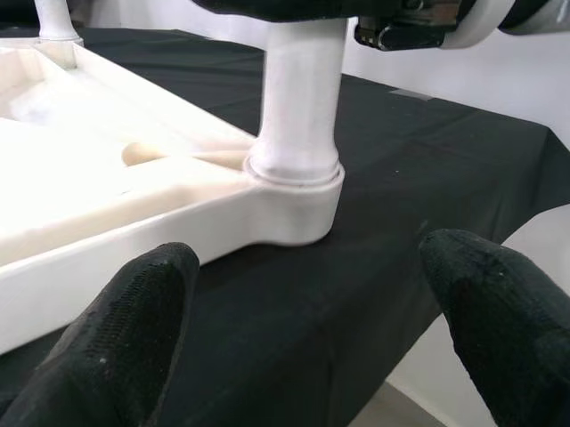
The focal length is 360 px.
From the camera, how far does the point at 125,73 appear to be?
14.53 inches

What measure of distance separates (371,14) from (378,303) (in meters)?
0.15

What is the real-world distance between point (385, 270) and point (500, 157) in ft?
0.88

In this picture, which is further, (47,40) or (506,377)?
(47,40)

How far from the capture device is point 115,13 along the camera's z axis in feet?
3.58

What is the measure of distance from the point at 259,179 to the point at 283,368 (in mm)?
92

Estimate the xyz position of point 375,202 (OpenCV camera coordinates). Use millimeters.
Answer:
(64, -7, 274)

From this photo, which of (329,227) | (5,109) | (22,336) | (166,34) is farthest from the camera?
(166,34)

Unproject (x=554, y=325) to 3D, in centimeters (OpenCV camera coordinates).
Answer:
(4.4, 1.9, 6.0)

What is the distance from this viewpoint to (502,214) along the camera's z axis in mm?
375

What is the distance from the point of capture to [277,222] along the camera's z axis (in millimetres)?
199

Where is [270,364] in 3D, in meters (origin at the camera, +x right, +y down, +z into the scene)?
(-0.008, 0.064, 0.152)

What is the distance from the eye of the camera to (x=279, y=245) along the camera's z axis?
212mm

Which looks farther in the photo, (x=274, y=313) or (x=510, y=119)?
(x=510, y=119)

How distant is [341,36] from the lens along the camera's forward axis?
16.3 centimetres

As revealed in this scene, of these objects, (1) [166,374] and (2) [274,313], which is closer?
(1) [166,374]

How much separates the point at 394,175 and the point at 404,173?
1.3cm

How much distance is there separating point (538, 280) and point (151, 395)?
0.08 m

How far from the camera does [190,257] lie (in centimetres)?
9.6

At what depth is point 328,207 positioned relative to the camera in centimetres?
20.3

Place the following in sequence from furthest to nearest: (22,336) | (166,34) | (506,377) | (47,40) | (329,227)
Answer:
(166,34) > (47,40) > (329,227) > (22,336) > (506,377)

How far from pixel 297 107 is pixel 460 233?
0.358 ft

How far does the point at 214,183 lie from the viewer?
0.645 feet
